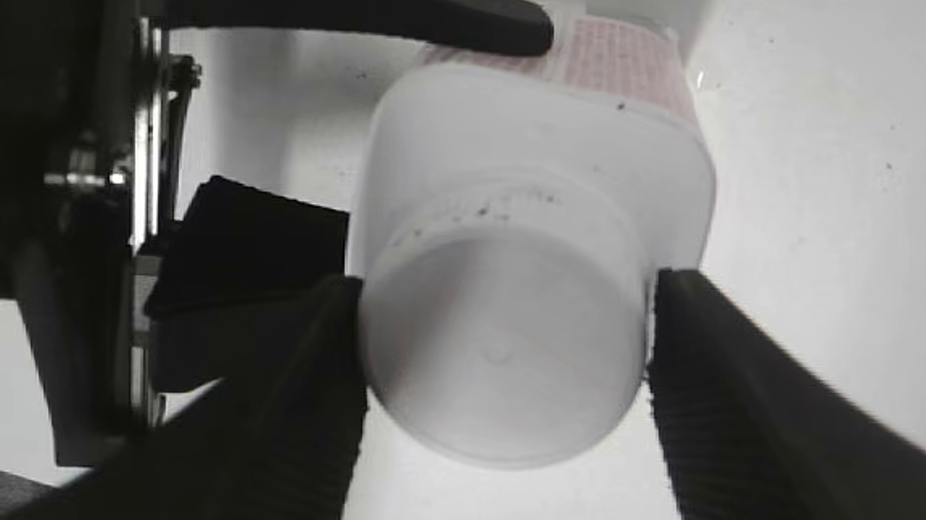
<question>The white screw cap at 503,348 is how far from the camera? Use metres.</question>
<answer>about 0.102 metres</answer>
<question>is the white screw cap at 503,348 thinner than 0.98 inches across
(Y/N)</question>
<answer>N</answer>
